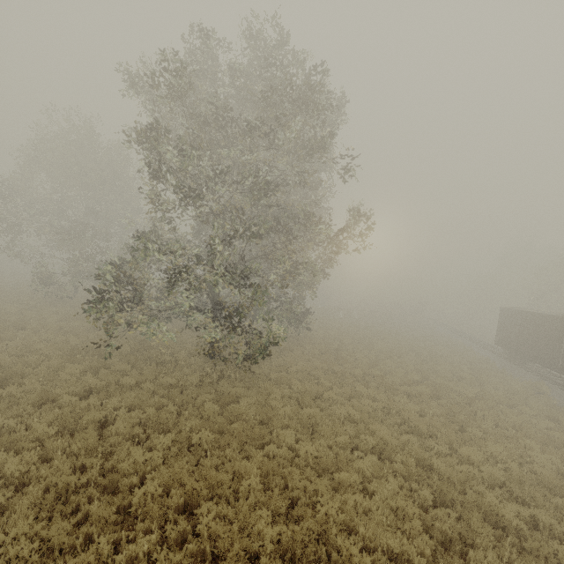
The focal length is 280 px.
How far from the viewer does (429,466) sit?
905 centimetres

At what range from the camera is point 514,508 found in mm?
7316

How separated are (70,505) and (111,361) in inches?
322

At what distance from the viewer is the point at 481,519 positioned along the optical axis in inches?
282

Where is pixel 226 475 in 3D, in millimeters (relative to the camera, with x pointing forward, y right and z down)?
(6945, -1378, 4764)

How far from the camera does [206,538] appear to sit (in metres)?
5.35

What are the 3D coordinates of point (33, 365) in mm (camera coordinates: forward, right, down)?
(11414, -10076, 3371)

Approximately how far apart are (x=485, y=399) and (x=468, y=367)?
711 cm

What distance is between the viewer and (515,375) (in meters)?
21.8

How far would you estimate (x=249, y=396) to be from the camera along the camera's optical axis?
11734 millimetres

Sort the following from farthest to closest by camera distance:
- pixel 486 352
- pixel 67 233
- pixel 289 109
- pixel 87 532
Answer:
pixel 486 352, pixel 67 233, pixel 289 109, pixel 87 532

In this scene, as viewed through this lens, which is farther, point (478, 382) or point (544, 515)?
point (478, 382)

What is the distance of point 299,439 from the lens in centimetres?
958

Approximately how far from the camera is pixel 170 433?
8469 millimetres

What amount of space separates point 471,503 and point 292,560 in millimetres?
4937

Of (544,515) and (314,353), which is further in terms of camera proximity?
(314,353)

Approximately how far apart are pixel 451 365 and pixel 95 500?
23.3 metres

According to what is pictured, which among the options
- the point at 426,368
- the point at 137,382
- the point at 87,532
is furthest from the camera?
the point at 426,368

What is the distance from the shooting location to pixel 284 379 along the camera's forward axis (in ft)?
45.1

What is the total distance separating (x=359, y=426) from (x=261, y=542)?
5616 millimetres

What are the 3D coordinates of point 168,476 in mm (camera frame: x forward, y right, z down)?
(6629, -2662, 4568)

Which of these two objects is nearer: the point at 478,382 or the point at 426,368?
the point at 478,382
